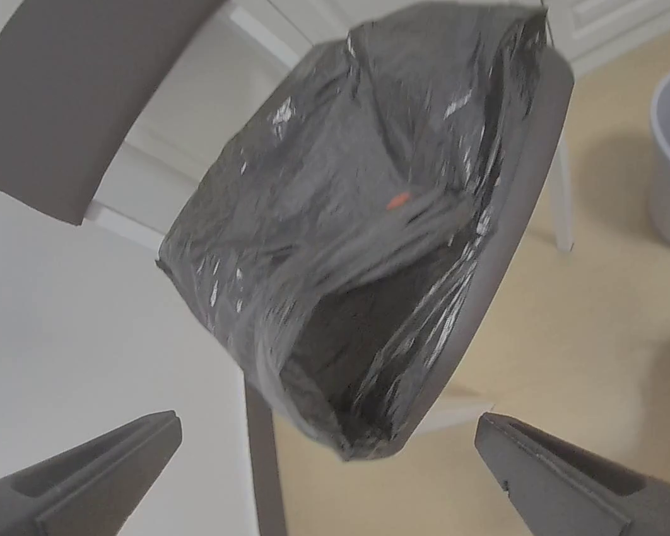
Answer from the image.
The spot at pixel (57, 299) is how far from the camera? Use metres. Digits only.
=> 0.529
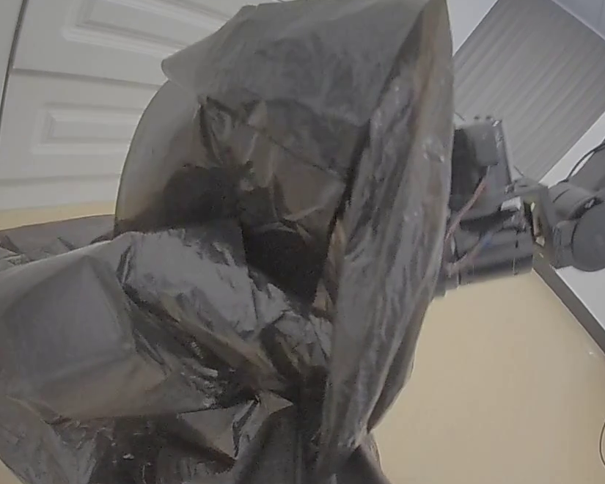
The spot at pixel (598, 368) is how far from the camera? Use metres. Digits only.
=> 1.619
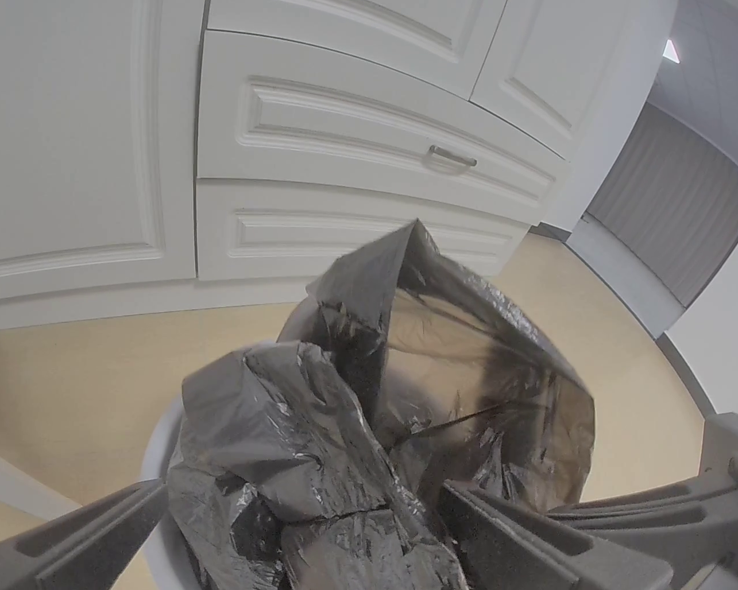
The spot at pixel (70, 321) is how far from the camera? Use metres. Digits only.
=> 0.363
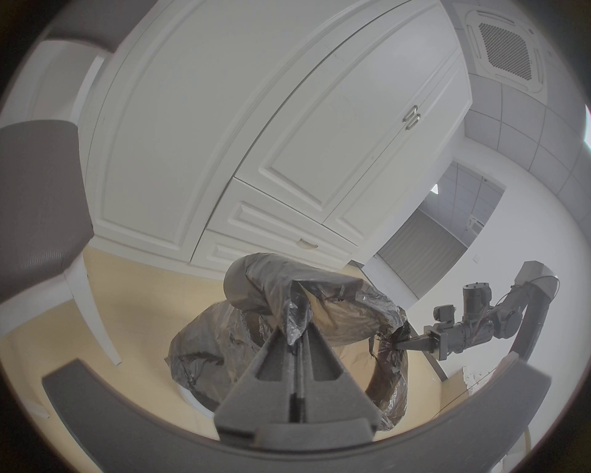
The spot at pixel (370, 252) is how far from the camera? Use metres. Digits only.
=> 2.372
